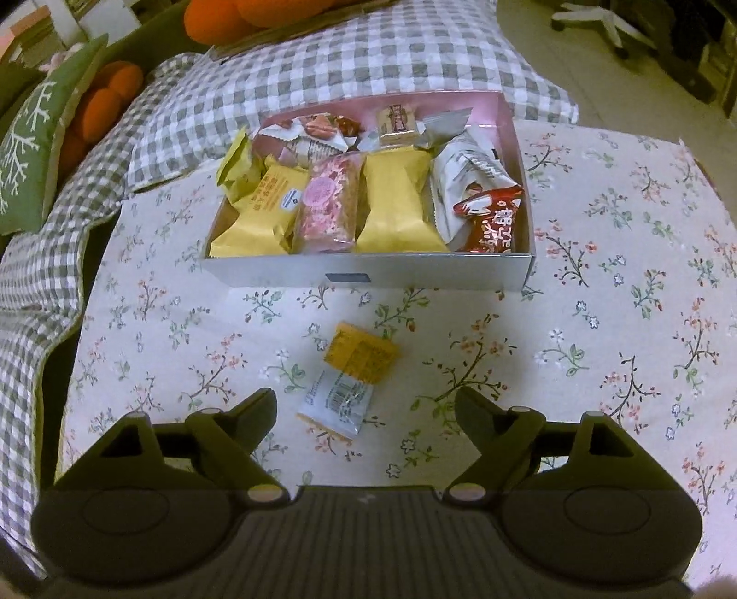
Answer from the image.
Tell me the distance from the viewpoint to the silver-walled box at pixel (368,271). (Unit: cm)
Depth: 23.4 cm.

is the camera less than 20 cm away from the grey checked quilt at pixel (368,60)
No

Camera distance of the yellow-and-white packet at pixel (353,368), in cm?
Its depth is about 22.6 cm.

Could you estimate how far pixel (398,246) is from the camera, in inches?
Maybe 9.1 in.

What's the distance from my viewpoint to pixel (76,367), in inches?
12.2 in.

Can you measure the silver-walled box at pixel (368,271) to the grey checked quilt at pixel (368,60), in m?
I get 0.256 m.

